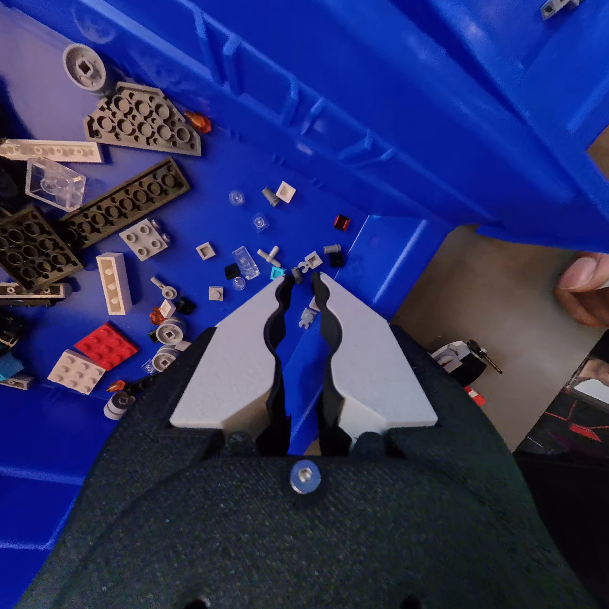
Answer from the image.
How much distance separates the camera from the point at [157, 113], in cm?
11.6 centimeters

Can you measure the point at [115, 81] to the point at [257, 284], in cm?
11.0 centimeters

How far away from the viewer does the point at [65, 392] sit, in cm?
16.4 centimeters

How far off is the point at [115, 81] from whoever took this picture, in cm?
11.0 centimeters

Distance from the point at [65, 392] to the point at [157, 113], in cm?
17.5 centimeters

